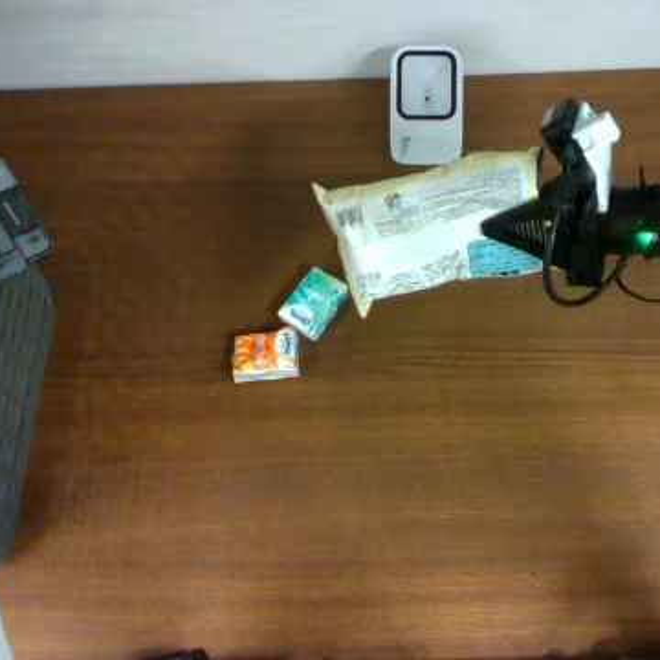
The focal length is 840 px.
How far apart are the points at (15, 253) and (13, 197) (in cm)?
3.9
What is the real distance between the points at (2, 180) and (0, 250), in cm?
4.9
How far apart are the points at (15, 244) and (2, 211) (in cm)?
2.8
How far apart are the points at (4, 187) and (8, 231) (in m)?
0.036
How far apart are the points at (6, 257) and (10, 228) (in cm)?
2.6
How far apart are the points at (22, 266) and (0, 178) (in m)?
0.060
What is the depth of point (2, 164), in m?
0.536
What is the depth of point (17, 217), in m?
0.542
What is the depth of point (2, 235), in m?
0.522
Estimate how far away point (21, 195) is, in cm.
54.0
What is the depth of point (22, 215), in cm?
54.3
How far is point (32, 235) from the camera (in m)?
0.549
